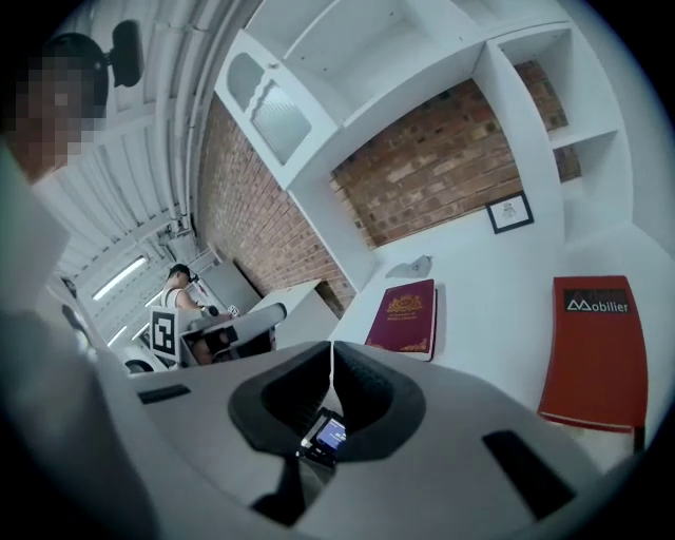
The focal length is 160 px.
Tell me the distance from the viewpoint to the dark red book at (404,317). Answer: about 35.5cm
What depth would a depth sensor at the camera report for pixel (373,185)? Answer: about 67.5cm
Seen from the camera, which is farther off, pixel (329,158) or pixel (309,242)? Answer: pixel (309,242)
